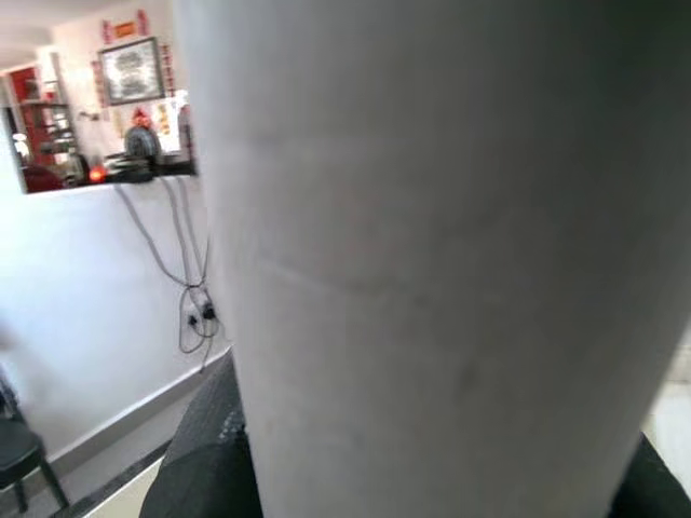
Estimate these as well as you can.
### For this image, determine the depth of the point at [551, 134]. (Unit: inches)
1.7

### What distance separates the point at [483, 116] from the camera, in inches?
1.7

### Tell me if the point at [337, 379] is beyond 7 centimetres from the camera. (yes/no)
no

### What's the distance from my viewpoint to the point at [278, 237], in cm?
5.2

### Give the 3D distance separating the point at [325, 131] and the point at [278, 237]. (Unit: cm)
1.4

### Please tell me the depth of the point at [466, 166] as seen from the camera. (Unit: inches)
1.8

